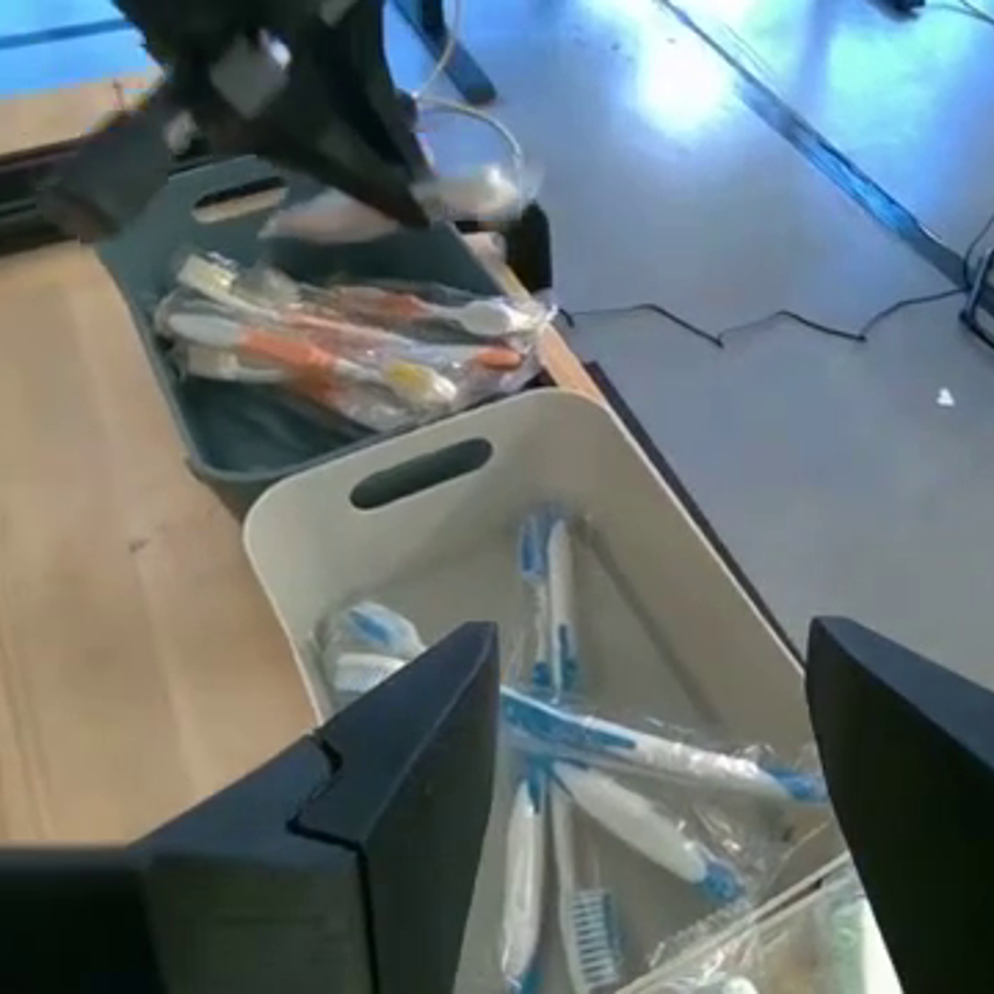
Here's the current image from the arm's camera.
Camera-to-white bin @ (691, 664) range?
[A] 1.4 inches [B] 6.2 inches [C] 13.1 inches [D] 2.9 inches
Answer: [C]
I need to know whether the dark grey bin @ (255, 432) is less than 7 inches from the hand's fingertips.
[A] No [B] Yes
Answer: [A]
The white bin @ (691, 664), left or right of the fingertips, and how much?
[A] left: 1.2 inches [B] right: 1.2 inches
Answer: [B]
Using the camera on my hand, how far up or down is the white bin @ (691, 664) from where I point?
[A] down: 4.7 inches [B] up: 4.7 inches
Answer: [A]
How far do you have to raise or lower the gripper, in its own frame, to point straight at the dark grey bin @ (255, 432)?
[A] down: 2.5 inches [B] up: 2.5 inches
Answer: [A]
